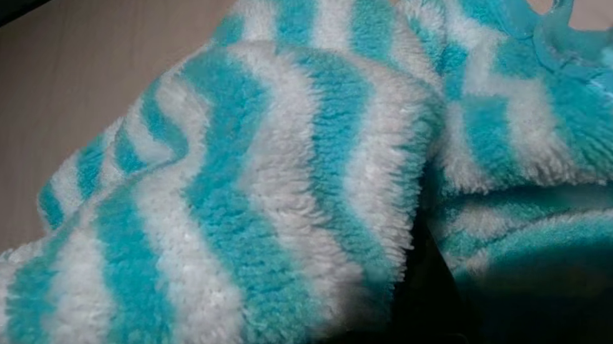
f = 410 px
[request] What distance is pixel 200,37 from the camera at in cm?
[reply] 23.9 centimetres
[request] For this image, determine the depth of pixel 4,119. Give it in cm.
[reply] 29.0 centimetres
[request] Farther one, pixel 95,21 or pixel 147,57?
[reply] pixel 95,21
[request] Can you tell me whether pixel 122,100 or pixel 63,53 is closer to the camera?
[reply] pixel 122,100
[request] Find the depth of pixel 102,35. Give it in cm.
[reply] 28.0 centimetres
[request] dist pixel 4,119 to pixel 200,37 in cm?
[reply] 16.9 centimetres
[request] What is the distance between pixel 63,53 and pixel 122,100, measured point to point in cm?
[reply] 9.1 centimetres
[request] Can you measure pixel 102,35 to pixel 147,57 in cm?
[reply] 5.7 centimetres
